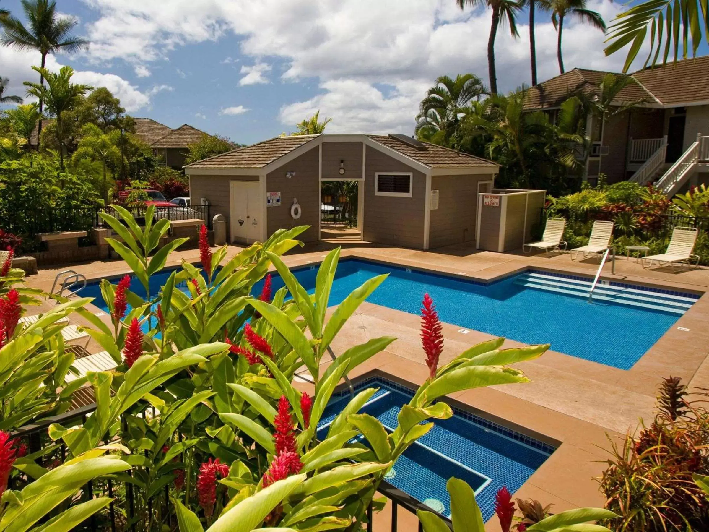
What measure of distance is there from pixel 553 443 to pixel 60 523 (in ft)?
15.6

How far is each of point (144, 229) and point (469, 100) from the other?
2410cm

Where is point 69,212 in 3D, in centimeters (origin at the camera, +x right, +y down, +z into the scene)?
(-767, -145, 1327)

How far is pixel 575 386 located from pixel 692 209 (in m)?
11.3

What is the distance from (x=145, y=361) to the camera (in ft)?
4.98

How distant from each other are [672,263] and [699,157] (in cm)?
864

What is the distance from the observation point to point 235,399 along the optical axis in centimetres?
202

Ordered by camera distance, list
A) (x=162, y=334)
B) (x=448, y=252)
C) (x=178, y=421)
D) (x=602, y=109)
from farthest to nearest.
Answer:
(x=602, y=109)
(x=448, y=252)
(x=162, y=334)
(x=178, y=421)

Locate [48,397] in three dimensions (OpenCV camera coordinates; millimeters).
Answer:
(-1485, 639, 2392)

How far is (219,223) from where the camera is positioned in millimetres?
16074

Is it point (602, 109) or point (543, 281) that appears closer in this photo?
point (543, 281)

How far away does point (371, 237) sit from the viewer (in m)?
17.6

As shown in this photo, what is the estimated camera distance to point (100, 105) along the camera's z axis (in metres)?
28.3

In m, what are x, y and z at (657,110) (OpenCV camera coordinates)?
(14.37, -7.41, 24.44)

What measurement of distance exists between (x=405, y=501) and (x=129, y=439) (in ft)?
3.90

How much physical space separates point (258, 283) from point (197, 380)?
10.6 meters

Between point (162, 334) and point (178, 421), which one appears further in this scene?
point (162, 334)

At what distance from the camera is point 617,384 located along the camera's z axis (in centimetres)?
642

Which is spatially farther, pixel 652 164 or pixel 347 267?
pixel 652 164

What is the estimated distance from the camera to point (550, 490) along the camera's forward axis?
4.16 meters

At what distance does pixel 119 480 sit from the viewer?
1986mm

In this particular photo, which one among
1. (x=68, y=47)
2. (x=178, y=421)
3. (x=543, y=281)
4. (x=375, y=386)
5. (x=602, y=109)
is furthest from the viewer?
(x=68, y=47)

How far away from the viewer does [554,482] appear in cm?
427
